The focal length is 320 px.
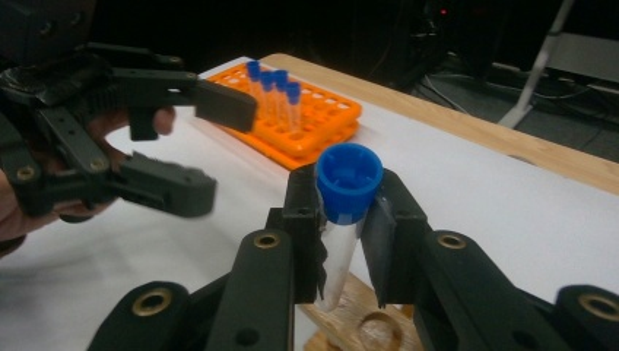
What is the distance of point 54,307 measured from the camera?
0.901ft

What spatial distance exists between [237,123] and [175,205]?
0.089 metres

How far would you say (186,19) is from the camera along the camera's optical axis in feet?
3.819

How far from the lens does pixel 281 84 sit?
334 millimetres

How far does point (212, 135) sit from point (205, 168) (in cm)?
7.5

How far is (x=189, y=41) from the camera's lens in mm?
1203

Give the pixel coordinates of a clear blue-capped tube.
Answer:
[342, 220]

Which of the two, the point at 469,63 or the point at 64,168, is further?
the point at 469,63

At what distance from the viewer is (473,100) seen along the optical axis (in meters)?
1.722

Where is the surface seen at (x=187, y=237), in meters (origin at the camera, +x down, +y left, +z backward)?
(0.064, 0.124, -0.325)

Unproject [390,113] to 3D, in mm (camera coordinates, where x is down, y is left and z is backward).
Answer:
(-94, -124, -483)

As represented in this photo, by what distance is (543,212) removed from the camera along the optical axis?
0.325 m

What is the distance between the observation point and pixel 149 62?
208mm

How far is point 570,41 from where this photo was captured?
132.8 centimetres

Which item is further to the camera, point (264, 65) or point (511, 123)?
point (511, 123)

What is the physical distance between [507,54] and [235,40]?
5.211 feet

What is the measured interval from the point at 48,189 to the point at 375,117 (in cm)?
41.6

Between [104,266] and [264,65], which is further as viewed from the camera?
[264,65]
